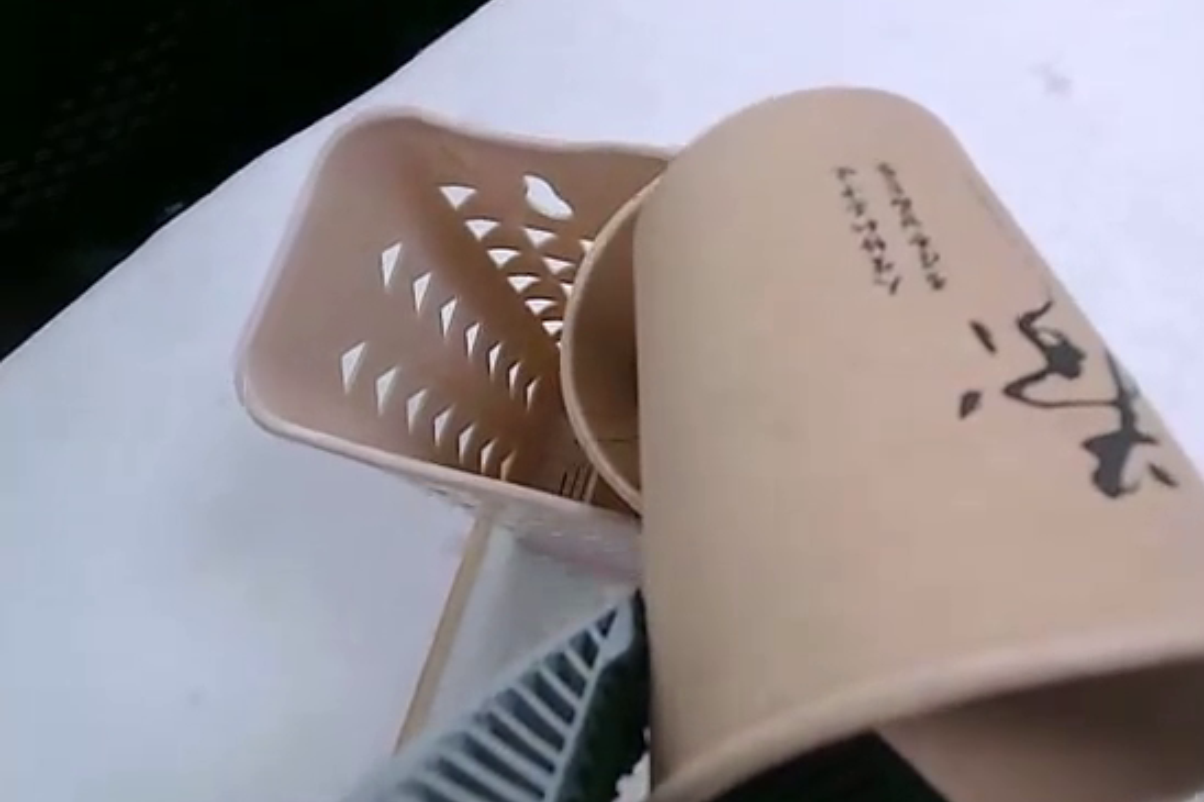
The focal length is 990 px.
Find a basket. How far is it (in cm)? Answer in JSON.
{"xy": [403, 332], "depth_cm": 25.5}
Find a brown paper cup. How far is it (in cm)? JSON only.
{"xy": [930, 528], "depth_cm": 9.3}
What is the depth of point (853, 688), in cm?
8.6
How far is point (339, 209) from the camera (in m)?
0.223
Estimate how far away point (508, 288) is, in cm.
28.7
